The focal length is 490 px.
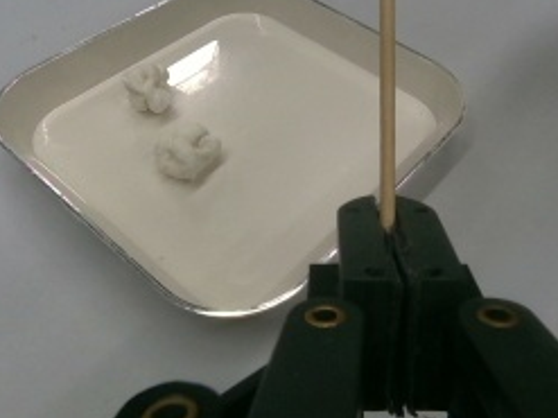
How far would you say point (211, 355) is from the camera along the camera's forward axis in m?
0.16

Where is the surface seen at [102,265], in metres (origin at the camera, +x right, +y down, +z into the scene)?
(-0.061, 0.020, 0.179)

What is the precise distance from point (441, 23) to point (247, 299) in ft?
0.63

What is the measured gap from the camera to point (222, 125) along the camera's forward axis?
0.21 metres

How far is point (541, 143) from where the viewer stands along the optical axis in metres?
0.21

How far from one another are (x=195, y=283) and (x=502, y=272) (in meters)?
0.11

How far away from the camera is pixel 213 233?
18.3 cm

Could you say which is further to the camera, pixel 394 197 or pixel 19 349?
pixel 19 349

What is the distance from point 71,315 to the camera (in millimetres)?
168

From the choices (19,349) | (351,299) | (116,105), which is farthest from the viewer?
(116,105)

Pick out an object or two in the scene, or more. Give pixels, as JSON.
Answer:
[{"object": "wooden skewer", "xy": [387, 75]}]

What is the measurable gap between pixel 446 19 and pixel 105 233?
21.2cm

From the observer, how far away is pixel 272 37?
9.92 inches

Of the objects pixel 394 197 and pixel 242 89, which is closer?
pixel 394 197

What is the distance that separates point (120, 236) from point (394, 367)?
0.420ft

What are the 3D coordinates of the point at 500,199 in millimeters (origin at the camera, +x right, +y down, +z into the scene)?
(90, -4, 190)

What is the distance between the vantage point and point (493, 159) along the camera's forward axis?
203mm

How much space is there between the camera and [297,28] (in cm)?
25.2
